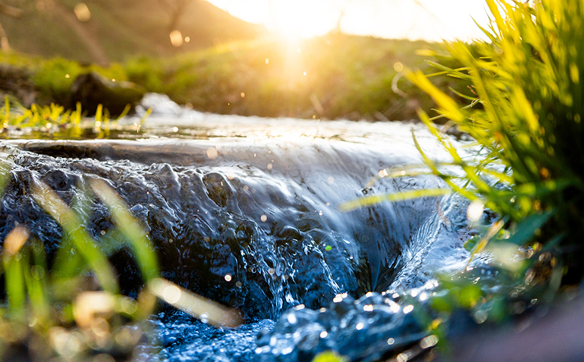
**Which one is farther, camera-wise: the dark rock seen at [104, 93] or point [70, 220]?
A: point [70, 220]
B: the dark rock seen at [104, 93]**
B

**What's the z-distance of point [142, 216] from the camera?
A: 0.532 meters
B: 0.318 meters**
A

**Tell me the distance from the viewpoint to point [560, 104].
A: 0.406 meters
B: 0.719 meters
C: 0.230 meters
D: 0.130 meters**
A

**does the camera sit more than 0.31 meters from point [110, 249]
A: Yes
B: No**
A

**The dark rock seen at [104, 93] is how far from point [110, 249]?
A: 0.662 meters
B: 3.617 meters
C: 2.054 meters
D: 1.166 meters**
D

